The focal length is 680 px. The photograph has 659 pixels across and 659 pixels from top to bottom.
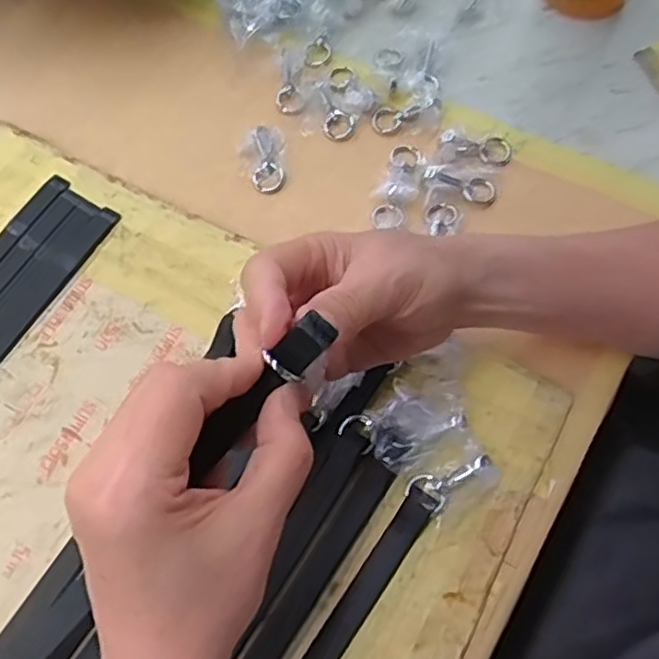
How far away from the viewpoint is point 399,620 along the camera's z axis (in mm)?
356

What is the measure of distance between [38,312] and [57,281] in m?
0.023

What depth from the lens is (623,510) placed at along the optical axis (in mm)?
560

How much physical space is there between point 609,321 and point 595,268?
3.6 centimetres

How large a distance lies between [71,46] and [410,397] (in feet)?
1.322

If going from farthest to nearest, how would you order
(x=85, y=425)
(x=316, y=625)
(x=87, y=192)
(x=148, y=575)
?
(x=87, y=192)
(x=85, y=425)
(x=316, y=625)
(x=148, y=575)

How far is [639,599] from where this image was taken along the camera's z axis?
1.662 ft

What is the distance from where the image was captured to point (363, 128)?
0.489 m

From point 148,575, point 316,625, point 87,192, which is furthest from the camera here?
point 87,192

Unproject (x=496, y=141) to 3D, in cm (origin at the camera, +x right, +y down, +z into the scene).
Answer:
(11.8, -13.3, 47.5)

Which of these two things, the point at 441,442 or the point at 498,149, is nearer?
the point at 441,442

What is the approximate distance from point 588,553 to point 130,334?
1.254 feet

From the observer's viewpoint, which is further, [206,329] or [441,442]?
[206,329]

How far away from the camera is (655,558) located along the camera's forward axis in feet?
1.735

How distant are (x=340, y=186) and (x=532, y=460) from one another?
219 millimetres

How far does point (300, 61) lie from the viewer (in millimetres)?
494

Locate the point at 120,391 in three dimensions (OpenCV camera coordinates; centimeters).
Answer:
(-12.8, 3.8, 41.4)

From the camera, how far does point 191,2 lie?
537 mm

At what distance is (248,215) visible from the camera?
0.464 metres

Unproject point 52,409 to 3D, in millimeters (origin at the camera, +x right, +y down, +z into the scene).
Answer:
(-168, 48, 410)

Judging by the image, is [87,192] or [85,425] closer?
[85,425]

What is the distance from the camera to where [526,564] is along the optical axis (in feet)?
1.208

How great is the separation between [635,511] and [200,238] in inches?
16.12
